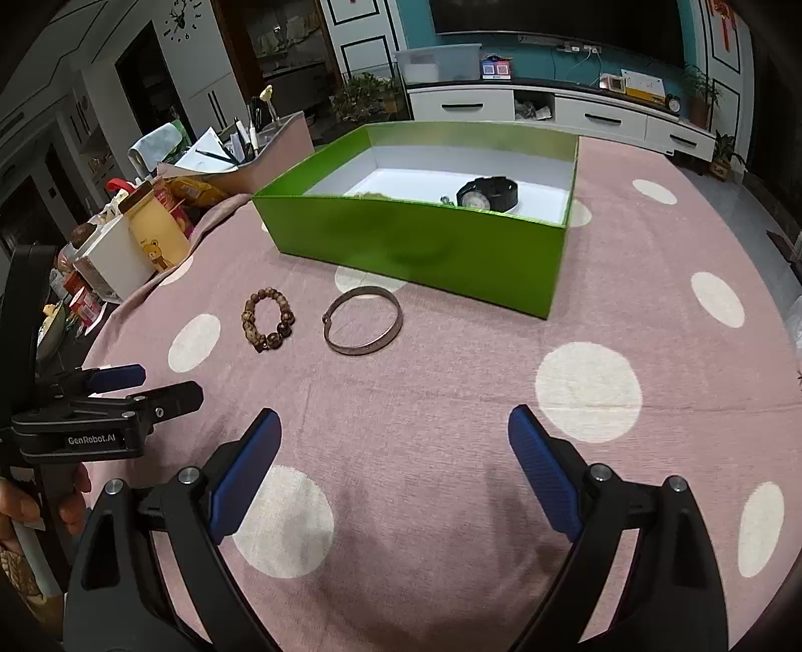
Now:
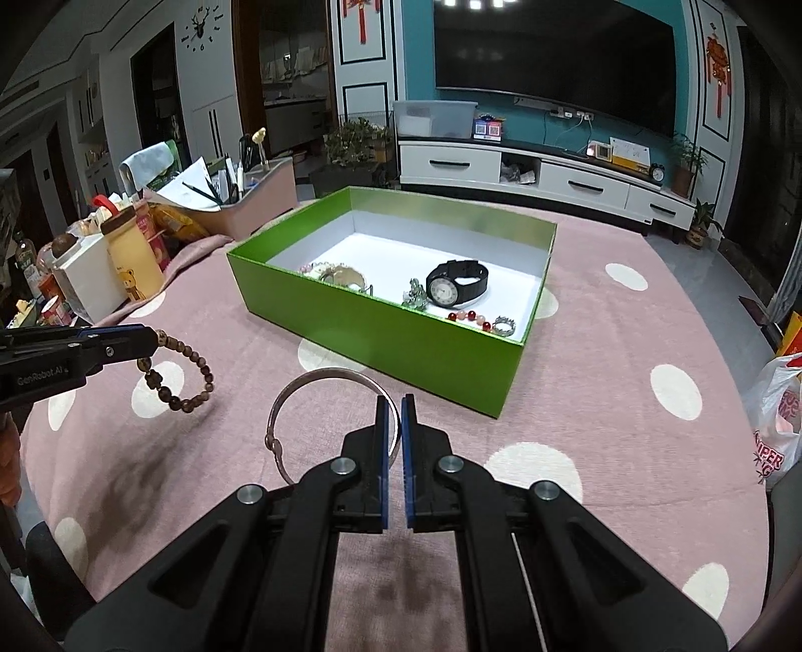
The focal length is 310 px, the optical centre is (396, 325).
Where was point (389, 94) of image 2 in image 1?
[389, 46]
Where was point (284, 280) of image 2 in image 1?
[314, 207]
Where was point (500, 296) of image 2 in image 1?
[532, 207]
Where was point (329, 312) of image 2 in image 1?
[363, 229]
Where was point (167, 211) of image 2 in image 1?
[184, 181]
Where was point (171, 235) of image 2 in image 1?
[191, 205]
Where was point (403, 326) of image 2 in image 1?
[443, 228]
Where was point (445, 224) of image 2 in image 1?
[467, 147]
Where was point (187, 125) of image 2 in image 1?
[187, 110]
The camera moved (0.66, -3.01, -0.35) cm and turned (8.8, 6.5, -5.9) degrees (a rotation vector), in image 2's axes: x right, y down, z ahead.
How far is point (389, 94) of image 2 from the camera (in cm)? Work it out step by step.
Same point in image 1: (389, 46)
Lens distortion: too large to triangulate
Estimated depth ≈ 162.3 cm
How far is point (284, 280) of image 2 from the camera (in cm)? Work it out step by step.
Same point in image 1: (314, 207)
Lens distortion: too large to triangulate
Estimated depth ≈ 23.2 cm
